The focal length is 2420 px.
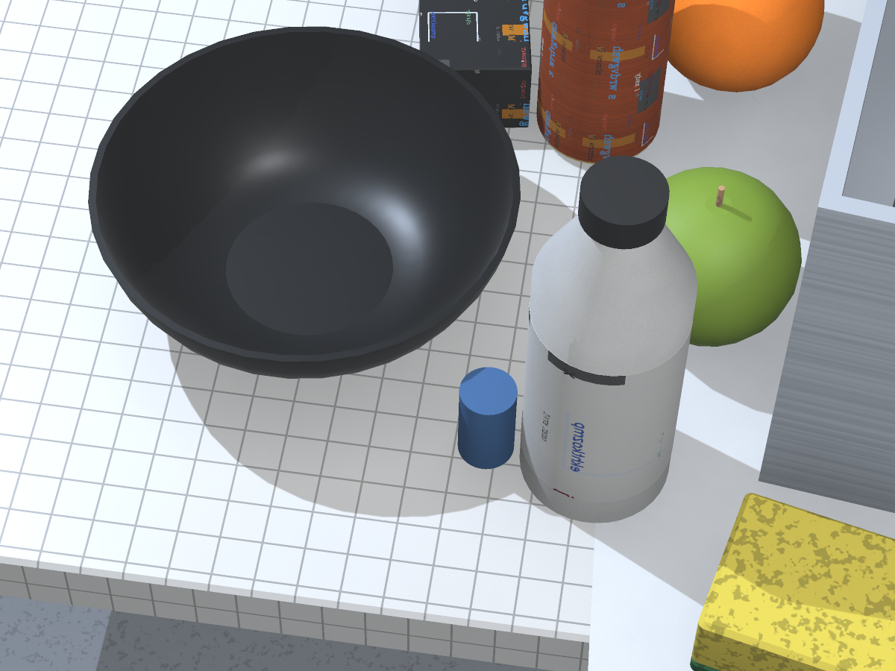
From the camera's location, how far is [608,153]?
1.023 metres

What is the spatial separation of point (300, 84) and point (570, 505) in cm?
22.0

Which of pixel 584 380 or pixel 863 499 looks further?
pixel 863 499

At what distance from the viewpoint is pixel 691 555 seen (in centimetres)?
92.2

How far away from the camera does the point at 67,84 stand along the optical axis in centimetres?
105.7

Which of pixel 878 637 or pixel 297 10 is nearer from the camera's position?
pixel 878 637

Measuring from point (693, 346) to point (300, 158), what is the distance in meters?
0.184

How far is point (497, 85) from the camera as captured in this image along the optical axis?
102.2cm

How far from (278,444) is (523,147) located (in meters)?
0.182

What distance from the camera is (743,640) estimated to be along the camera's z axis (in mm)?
863

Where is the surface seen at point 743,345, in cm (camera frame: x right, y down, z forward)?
(12.0, 0.4, 97.9)

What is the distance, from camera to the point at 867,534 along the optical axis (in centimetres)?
88.7

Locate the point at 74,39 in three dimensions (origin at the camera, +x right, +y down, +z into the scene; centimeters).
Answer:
(-16.5, -13.1, 107.2)

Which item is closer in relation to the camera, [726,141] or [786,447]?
[786,447]

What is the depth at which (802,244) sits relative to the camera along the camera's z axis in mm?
1010

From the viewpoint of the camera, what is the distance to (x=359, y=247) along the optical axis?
1.002 m

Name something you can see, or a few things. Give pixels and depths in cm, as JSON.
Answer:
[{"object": "bottle", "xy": [606, 348], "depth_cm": 83.6}, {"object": "cylinder", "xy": [487, 417], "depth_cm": 91.4}]

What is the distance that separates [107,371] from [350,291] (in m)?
0.104
